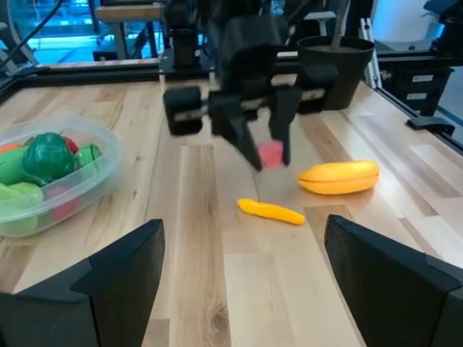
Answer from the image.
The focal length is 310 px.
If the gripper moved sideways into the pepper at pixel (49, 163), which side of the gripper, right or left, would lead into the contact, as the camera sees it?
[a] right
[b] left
[b]
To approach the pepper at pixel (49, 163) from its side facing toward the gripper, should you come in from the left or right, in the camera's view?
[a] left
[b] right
[b]
